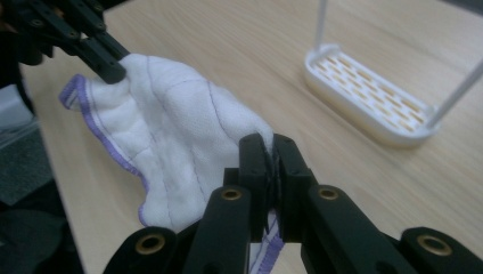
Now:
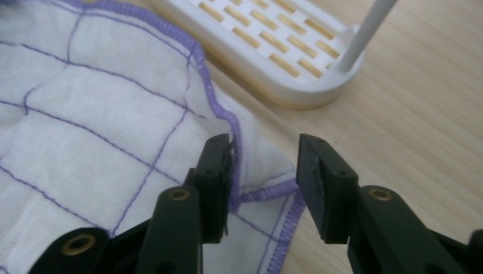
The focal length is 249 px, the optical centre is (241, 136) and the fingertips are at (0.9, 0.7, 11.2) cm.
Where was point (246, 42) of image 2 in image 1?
[367, 107]
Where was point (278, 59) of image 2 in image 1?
[385, 119]
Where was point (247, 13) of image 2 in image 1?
[365, 93]
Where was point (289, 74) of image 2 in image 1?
[393, 127]
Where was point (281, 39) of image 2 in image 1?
[386, 108]
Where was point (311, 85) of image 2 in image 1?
[408, 133]
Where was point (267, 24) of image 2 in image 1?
[377, 100]
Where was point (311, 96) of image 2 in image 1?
[408, 140]
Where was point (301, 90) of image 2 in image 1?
[402, 135]
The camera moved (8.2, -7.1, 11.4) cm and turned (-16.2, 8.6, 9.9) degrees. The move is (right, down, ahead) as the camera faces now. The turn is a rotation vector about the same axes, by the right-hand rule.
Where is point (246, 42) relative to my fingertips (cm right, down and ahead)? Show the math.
Match in image 1: (367, 107)
Lens distortion: small
Without the rotation = (367, 107) rotated by (16.2, -8.6, -9.9) degrees = (319, 16)
Disparity in x = 319 - 246 = 73 px
Pixels from centre = 319 - 241 = 78 px
Depth = (focal length * move right - pixels from centre * move ahead) / disparity = (249 * 8.2 - 78 * 11.4) / 73 = (2041.8 - 889.2) / 73 = 1152.6 / 73 = 15.8 cm
Right of the camera = (x - centre x) * depth / focal length = (246 - 241) * 15.8 / 249 = 0.3 cm
Down from the camera = (y - centre y) * depth / focal length = (42 - 136) * 15.8 / 249 = -6.0 cm
Offset = (right, down, depth) - fingertips = (0.3, -6.0, 15.8) - (0.9, 0.7, 11.2) = (-0.6, -6.7, 4.6) cm
If I closed now, would that point be between the fingertips? no
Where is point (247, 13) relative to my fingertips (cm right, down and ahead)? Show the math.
Match in image 1: (365, 93)
Lens distortion: small
Without the rotation = (365, 93) rotated by (16.2, -8.6, -9.9) degrees = (316, 1)
Disparity in x = 316 - 247 = 69 px
Pixels from centre = 316 - 241 = 75 px
Depth = (focal length * move right - pixels from centre * move ahead) / disparity = (249 * 8.2 - 75 * 11.4) / 69 = (2041.8 - 855) / 69 = 1186.8 / 69 = 17.2 cm
Right of the camera: about 0.5 cm
Down from the camera: about -8.7 cm
Offset = (right, down, depth) - fingertips = (0.5, -8.7, 17.2) - (0.9, 0.7, 11.2) = (-0.4, -9.4, 6.0) cm
If I closed now, would that point be between the fingertips? no
